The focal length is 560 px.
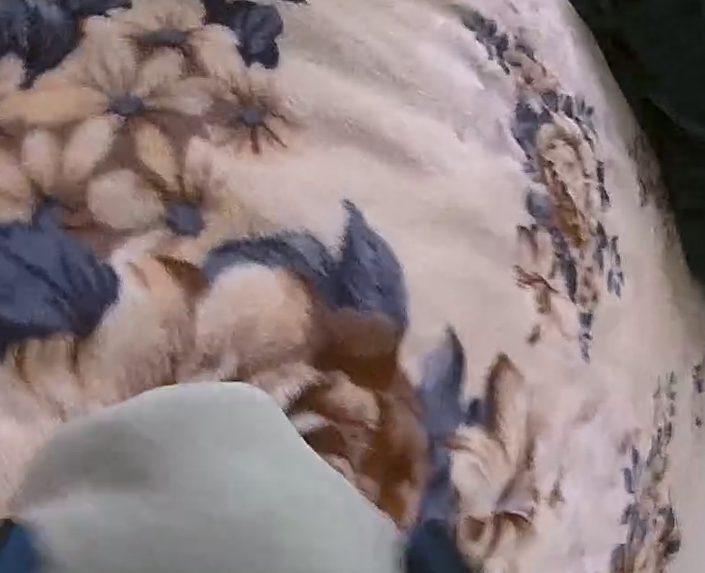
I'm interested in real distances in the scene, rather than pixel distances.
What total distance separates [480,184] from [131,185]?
7.02 inches

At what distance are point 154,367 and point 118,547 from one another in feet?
0.192

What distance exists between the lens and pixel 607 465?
1.254ft

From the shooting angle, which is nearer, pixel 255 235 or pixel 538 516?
pixel 255 235

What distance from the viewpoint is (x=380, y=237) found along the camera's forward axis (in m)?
0.214

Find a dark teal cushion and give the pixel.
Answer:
(694,28)

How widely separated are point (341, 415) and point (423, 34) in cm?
18.4

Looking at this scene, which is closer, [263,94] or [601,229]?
[263,94]

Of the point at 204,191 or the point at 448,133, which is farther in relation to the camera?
the point at 448,133

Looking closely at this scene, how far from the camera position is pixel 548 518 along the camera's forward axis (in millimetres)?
307

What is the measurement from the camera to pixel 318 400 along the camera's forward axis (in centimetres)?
18.5

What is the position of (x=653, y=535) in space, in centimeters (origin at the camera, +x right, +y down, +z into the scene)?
(35.2, 24.9, 50.9)

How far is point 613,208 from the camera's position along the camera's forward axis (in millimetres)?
418

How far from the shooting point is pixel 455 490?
0.236 meters

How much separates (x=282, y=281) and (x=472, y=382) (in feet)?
0.376

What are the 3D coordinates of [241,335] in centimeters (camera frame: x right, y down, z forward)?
(-3.4, 1.5, 16.6)

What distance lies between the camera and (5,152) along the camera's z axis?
12.1 cm

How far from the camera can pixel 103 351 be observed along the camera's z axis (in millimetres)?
137

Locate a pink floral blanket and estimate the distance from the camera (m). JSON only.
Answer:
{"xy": [123, 119], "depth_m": 0.145}
